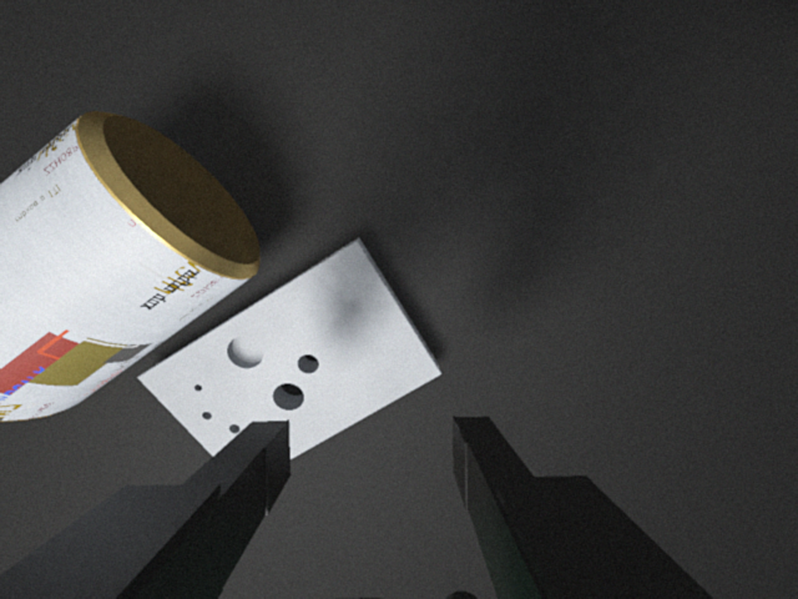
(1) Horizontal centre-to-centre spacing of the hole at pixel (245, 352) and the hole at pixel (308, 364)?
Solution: 3.3 centimetres
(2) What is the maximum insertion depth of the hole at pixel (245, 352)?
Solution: 0.6 centimetres
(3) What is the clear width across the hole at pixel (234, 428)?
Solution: 0.6 centimetres
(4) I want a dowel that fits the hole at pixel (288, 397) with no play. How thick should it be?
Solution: 1.7 centimetres
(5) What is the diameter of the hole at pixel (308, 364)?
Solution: 1.2 centimetres
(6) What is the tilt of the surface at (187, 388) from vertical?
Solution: 89°
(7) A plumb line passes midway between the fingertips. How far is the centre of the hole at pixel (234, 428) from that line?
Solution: 8.5 centimetres
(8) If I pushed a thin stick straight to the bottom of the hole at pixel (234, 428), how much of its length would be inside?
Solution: 0.5 centimetres
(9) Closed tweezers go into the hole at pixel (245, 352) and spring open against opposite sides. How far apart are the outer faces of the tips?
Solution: 1.9 centimetres
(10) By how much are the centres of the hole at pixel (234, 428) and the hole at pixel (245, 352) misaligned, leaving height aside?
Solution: 4.8 centimetres
